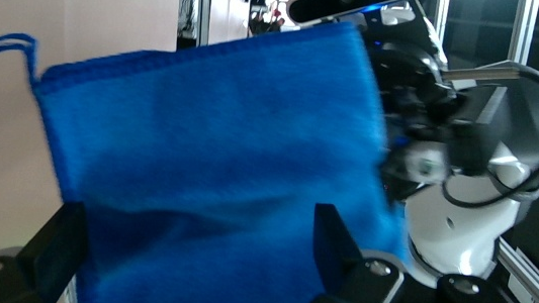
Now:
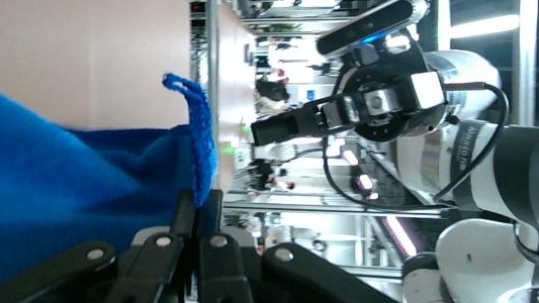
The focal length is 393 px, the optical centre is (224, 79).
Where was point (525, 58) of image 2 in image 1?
[528, 13]
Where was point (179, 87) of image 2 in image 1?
moved
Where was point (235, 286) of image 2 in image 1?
on the gripper
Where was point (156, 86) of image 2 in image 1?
[140, 14]
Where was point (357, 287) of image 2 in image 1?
on the gripper
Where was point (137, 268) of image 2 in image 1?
on the gripper
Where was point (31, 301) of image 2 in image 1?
on the gripper
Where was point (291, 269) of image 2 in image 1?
on the gripper
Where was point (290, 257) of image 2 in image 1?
on the gripper
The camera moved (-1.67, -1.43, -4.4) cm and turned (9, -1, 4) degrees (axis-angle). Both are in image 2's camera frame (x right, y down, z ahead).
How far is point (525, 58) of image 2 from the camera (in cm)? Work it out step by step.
Same point in image 1: (528, 13)
Lens distortion: small
With the camera's turn undone = (528, 13) rotated by (-9, 1, -4) degrees = (530, 54)
Disparity in x = 530 − 525 = 5 px, too small to triangulate
Depth ≈ 128.9 cm
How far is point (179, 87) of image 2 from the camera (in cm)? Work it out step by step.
Same point in image 1: it moved, so can't triangulate
Depth ≈ 16.1 cm
